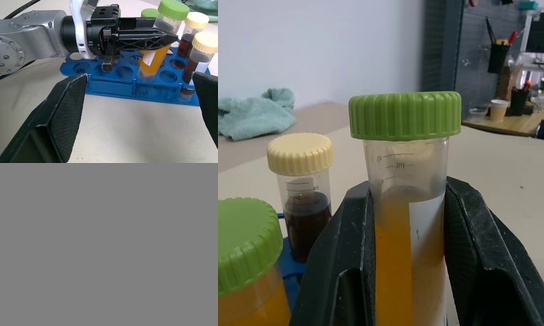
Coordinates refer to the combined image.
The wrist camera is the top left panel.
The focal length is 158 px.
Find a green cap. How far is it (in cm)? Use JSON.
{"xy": [173, 9], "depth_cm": 16.9}
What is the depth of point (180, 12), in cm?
16.9
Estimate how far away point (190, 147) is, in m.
0.20
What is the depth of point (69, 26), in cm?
19.2
